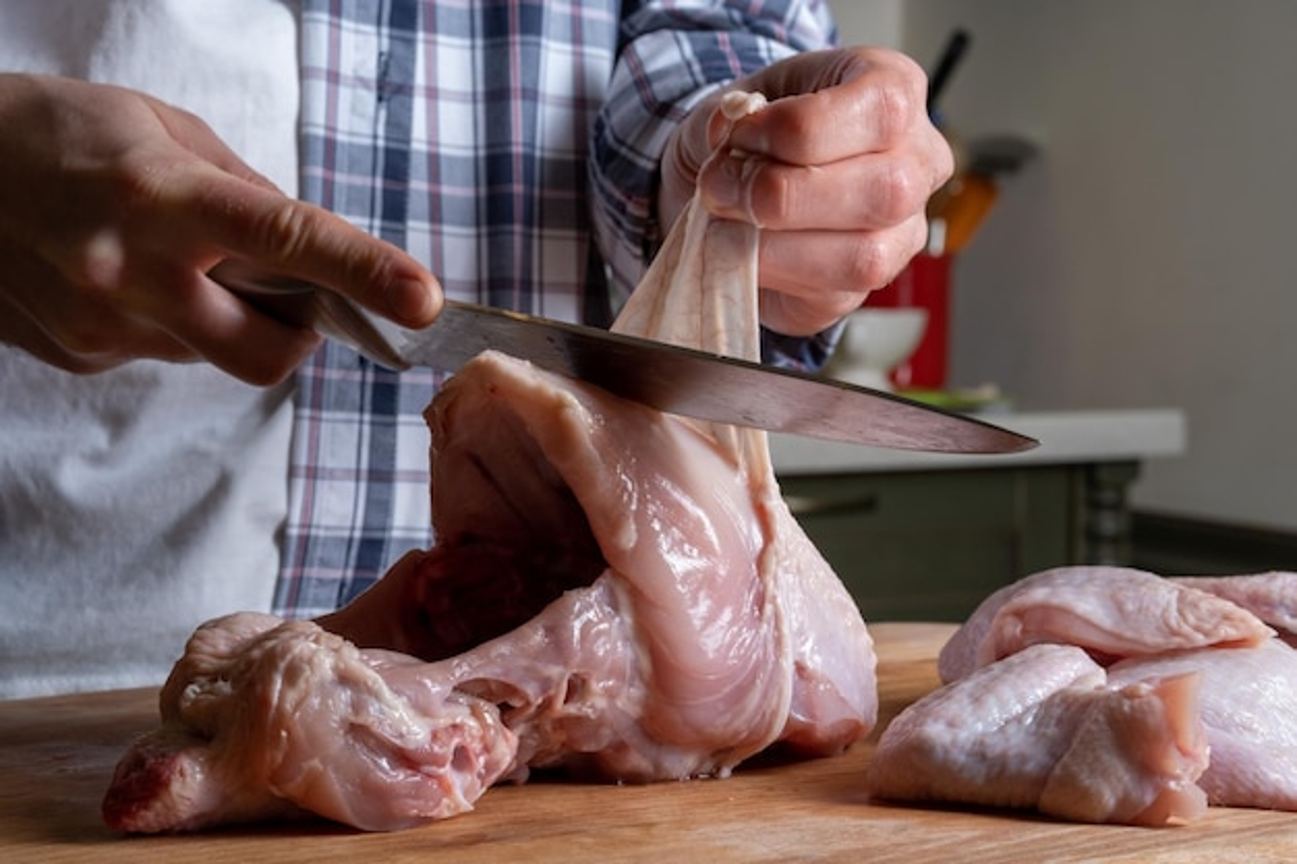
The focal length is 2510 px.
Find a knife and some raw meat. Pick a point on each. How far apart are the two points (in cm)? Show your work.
Knife: pixel (630, 367), depth ≈ 84.3 cm
Raw meat: pixel (539, 606), depth ≈ 88.6 cm
Gap across the image ≈ 8.9 cm
Depth gap = 88.6 − 84.3 = 4.3 cm
Straight-line distance = √(gap across the image² + depth gap²) = √(8.9² + 4.3²) = 9.9 cm
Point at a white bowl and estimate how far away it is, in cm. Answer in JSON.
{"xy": [877, 344], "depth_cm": 164.5}
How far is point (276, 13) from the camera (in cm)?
105.6
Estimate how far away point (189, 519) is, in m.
1.053
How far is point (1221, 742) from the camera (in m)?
0.834
